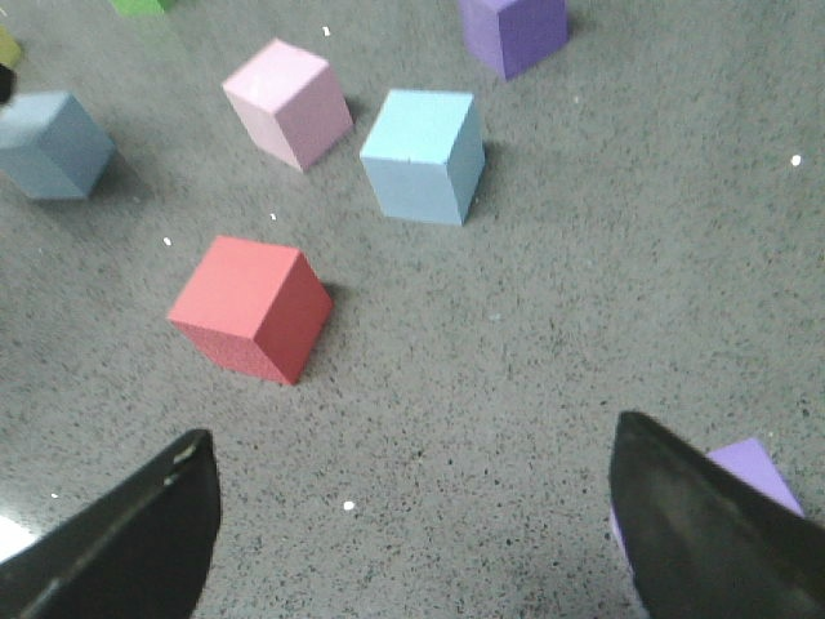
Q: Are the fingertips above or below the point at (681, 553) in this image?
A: The fingertips appear above the point at (681, 553) in the image.
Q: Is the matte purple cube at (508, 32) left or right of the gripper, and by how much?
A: My estimate is 67 mm to the right.
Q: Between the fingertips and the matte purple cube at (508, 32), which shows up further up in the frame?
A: The matte purple cube at (508, 32) is further up in the frame.
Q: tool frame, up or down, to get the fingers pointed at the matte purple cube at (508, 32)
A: You'd move up.
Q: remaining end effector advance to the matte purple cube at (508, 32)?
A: Roughly 410 mm ahead of the tips.
